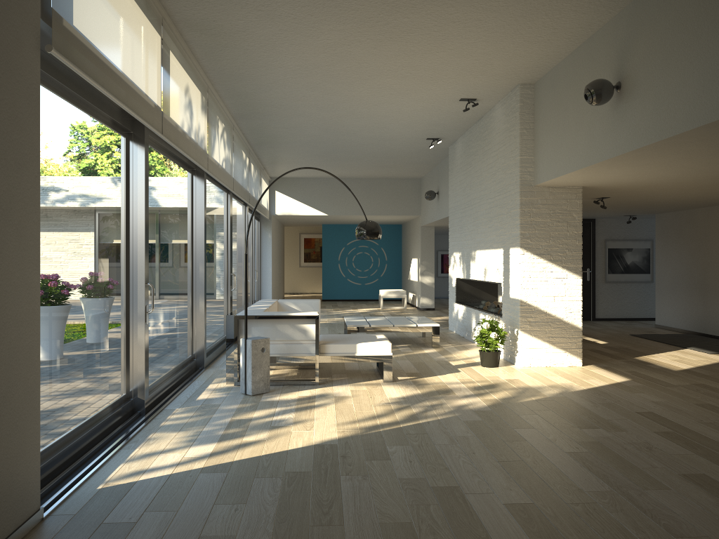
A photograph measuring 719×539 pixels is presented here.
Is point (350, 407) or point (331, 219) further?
point (331, 219)

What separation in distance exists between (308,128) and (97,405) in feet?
18.9

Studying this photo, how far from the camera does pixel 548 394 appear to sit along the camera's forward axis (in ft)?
17.5

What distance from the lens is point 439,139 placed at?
9.74 metres

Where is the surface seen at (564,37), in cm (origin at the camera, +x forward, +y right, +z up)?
(532, 175, 191)

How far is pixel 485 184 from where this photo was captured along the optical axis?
810cm

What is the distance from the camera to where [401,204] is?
1438 centimetres

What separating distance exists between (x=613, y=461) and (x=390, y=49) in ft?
12.7

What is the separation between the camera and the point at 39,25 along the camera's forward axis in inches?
107

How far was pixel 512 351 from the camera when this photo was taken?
6943mm

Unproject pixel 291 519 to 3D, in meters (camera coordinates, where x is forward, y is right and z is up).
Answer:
(2.74, -0.30, -1.14)

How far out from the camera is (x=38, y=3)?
2.71m

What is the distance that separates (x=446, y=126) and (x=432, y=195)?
3.37 m

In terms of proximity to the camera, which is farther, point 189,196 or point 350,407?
point 189,196

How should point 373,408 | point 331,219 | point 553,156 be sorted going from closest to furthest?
point 373,408, point 553,156, point 331,219

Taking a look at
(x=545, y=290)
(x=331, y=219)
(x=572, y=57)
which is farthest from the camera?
(x=331, y=219)

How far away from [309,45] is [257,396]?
10.1ft

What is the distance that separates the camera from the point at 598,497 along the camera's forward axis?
9.82 ft

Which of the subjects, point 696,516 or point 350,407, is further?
point 350,407

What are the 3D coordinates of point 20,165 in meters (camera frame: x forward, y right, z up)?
(2.56, -1.39, 0.40)

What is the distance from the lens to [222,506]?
2890mm

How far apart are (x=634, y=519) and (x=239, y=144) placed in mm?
7535

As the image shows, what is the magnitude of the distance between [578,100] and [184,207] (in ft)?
12.6
